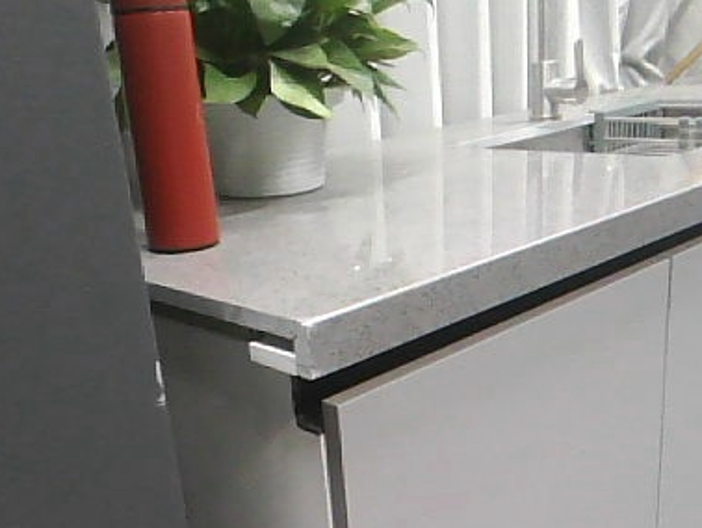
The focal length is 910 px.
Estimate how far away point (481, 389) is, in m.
0.766
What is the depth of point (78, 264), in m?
0.425
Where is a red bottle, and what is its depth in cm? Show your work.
Location: (151, 15)
Edge pixels: (130, 115), (200, 105)
Apparent size = sqrt((200 - 130)**2 + (115 - 105)**2) = 71 px
Actual size ~ 6.0 cm
Depth = focal length * actual size / apparent size = 910 * 6.0 / 71 = 76.9 cm
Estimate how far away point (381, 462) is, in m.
0.700
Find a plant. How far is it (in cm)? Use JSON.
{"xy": [292, 34], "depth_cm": 94.4}
